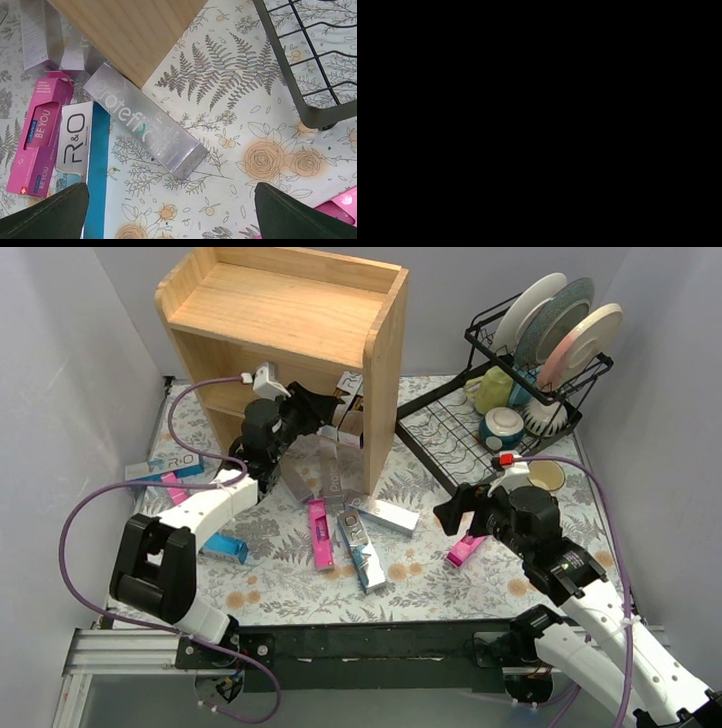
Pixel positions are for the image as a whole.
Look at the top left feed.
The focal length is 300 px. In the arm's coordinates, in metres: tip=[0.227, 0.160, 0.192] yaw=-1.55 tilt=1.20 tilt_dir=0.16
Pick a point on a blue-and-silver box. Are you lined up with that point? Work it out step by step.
Blue-and-silver box: pixel (84, 171)
Spot straight below the gripper: (234, 219)
Error right in the picture ≈ -0.156 m
Error up in the picture ≈ 0.053 m
Picture right, in the arm's axes = (cos(yaw), sin(yaw)) = (cos(-1.55), sin(-1.55)) = (0.021, -1.000)
Picture up, in the arm's axes = (-sin(yaw), cos(yaw)) = (1.000, 0.021)
Move = error right × picture right + error up × picture up = -0.156 × (0.021, -1.000) + 0.053 × (1.000, 0.021) = (0.050, 0.157) m
Target = tip + move = (0.227, 0.160) + (0.050, 0.157) = (0.277, 0.317) m
Distance to move = √(0.050² + 0.157²) = 0.165 m
Lined up (within 0.02 m)? 0.165 ≥ 0.02, so no
